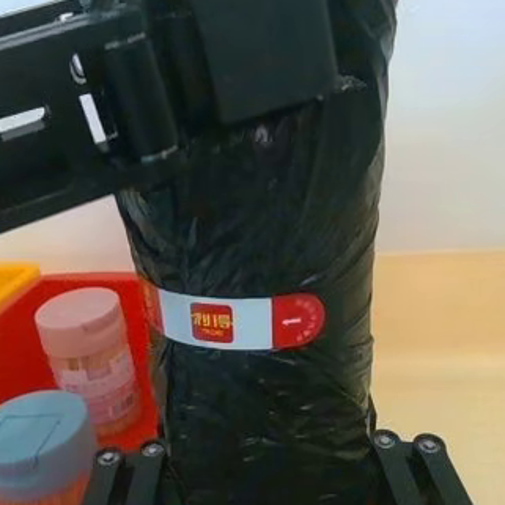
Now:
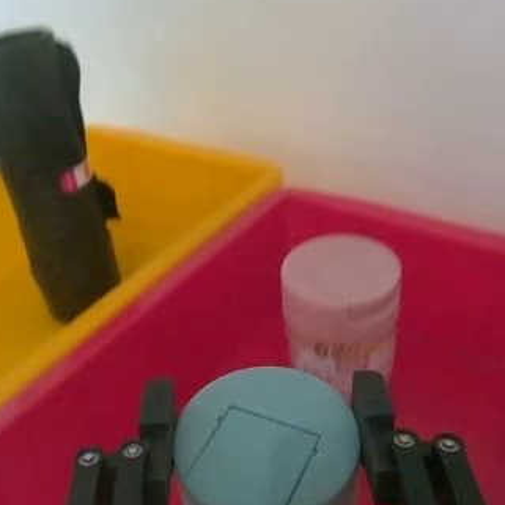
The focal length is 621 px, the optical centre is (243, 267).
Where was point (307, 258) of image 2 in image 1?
[54, 305]
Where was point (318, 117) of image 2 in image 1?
[63, 225]
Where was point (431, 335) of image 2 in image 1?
hidden
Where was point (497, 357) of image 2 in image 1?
hidden
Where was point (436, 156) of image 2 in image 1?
hidden
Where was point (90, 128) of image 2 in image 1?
out of view
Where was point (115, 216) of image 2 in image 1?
out of view
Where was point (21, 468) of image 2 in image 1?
out of view
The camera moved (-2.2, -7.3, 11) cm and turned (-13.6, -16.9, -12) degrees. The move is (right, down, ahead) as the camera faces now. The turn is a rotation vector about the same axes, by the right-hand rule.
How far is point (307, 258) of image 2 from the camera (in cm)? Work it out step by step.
Same point in image 1: (54, 305)
Lens distortion: small
Without the rotation = (54, 305) rotated by (13.6, 16.9, 12) degrees = (252, 138)
Disparity in y = 138 - 258 = -120 px
Pixels from centre = 138 - 267 = -129 px
Depth = (focal length * move down - pixels from centre * move ahead) / disparity = (621 * (-7.3) - (-129) * 11) / (-120) = (-4533.3 - (-1419)) / (-120) = -3114.3 / (-120) = 26.0 cm
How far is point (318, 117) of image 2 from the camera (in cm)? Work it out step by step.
Same point in image 1: (63, 225)
Lens distortion: small
Without the rotation = (63, 225) rotated by (13.6, 16.9, 12) degrees = (275, 58)
Disparity in y = 58 - 117 = -59 px
Pixels from centre = 58 - 267 = -209 px
Depth = (focal length * move down - pixels from centre * move ahead) / disparity = (621 * (-7.3) - (-209) * 11) / (-59) = (-4533.3 - (-2299)) / (-59) = -2234.3 / (-59) = 37.9 cm
